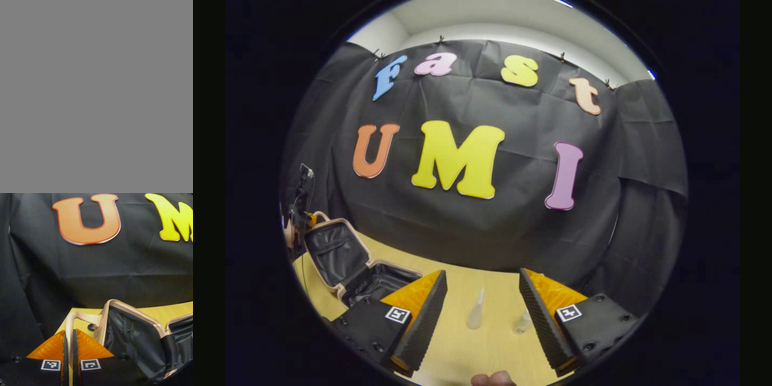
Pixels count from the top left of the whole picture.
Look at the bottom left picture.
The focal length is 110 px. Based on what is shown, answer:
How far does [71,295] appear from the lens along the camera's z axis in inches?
20.82

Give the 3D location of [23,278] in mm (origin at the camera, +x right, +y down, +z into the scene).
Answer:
(-356, -61, 450)

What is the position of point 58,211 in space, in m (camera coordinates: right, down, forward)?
(-0.157, -0.431, 0.373)

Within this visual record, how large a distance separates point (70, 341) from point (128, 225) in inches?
19.67

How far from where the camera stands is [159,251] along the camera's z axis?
0.41 m

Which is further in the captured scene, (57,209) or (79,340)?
(57,209)

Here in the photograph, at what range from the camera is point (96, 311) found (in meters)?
0.51

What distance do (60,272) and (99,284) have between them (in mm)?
190

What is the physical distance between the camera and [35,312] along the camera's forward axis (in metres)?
0.53

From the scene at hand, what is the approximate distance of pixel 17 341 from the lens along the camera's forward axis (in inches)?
16.11

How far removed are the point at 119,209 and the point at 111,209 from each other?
3.4 centimetres

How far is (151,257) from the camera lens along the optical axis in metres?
0.43

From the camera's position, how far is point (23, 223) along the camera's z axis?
37.1cm

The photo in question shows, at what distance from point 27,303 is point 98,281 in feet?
1.22

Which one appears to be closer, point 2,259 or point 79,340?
point 79,340

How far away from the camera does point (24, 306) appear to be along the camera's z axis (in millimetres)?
443
